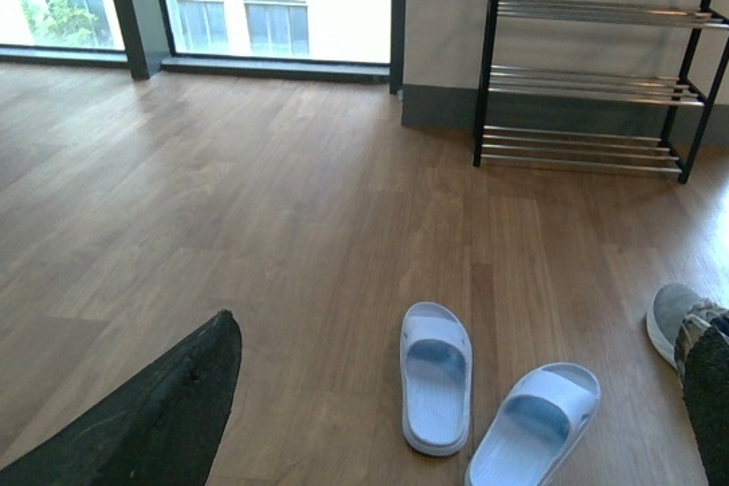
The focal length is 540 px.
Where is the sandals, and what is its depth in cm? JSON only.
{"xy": [435, 375], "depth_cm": 67.3}
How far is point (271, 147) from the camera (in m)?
1.32
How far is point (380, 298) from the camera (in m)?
0.85
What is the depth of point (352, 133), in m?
1.39
